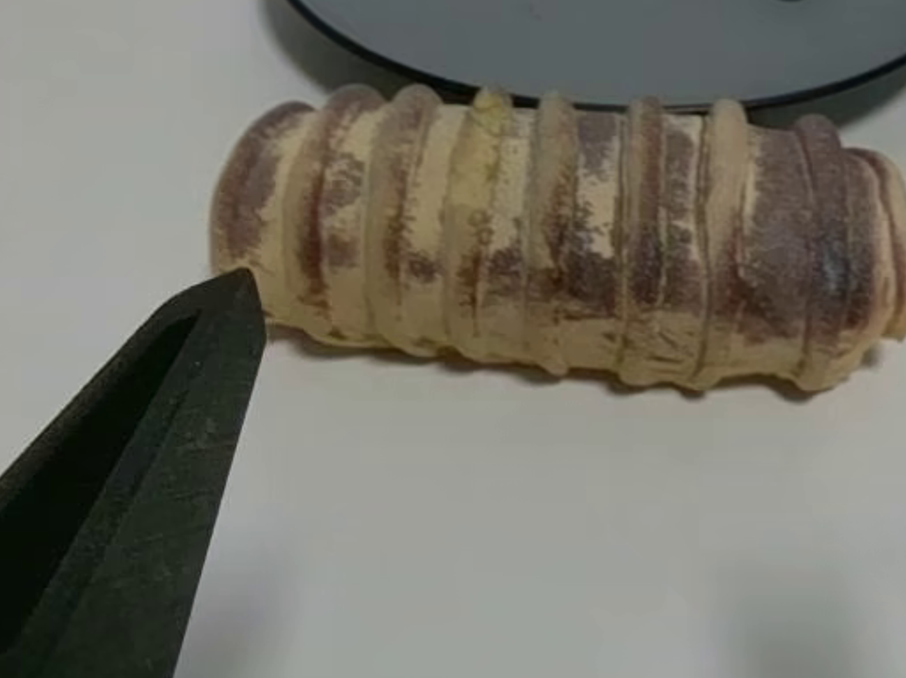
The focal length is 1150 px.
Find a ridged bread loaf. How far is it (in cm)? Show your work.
Pixel: (571, 235)
Edge pixels: (558, 374), (574, 108)
Size in the image = sqrt((574 - 558)^2 + (374 - 108)^2) = 266 px
Actual size ≈ 5.8 cm
Depth = focal length * actual size / size in the image = 1150 * 5.8 / 266 = 25.1 cm
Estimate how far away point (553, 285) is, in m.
0.235
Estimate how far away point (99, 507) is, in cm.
9.2
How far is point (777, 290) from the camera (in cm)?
23.6
